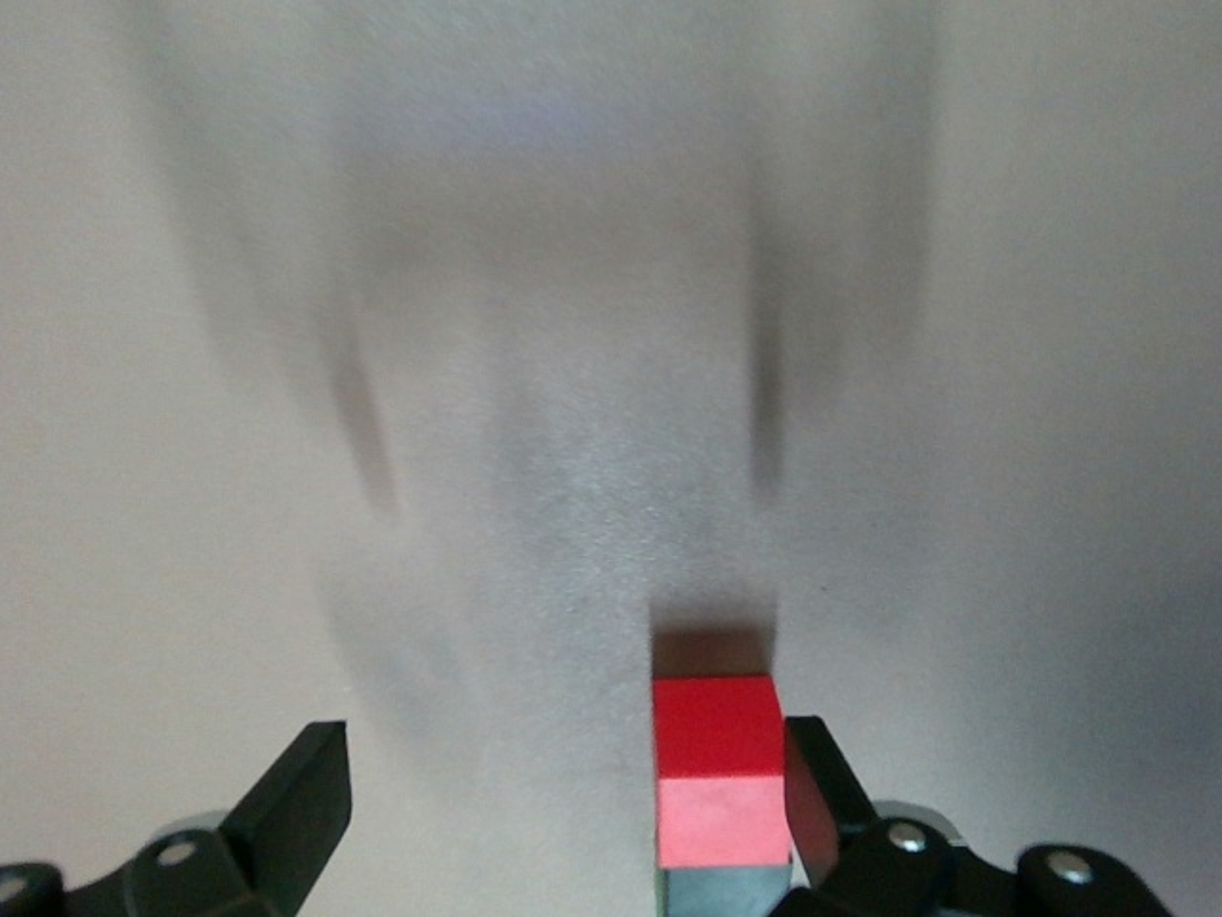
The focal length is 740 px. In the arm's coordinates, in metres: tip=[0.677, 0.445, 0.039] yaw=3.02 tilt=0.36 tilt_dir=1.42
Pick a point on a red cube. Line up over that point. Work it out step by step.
Red cube: pixel (718, 726)
Going straight down, the gripper lands at: (575, 608)
Offset right in the image ≈ 0.038 m
Offset up in the image ≈ -0.024 m
Image right, in the arm's axes = (cos(yaw), sin(yaw)) = (cos(3.02), sin(3.02)) = (-0.993, 0.121)
Image up, in the arm's axes = (-sin(yaw), cos(yaw)) = (-0.121, -0.993)
Move = offset right × image right + offset up × image up = 0.038 × (-0.993, 0.121) + (-0.024) × (-0.121, -0.993) = (-0.035, 0.028) m
Target = tip + move = (0.677, 0.445) + (-0.035, 0.028) = (0.642, 0.473) m
Distance to move = √((-0.035)² + 0.028²) = 0.045 m
Lined up already (within 0.02 m)? 0.045 ≥ 0.02, so no
